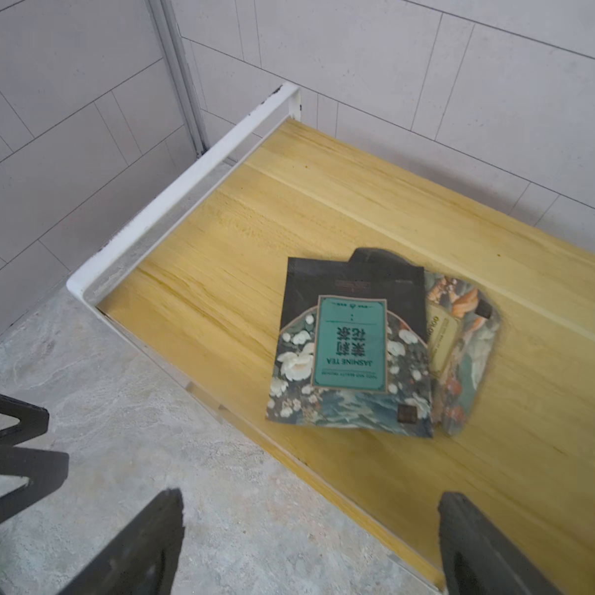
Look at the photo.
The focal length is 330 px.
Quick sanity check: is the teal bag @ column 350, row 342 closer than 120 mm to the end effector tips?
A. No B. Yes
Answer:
B.
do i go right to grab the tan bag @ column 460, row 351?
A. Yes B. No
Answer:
A.
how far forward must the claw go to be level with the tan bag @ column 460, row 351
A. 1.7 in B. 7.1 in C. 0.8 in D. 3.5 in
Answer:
D.
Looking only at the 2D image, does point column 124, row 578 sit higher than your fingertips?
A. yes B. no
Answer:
B.
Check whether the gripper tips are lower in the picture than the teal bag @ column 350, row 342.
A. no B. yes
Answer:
B.
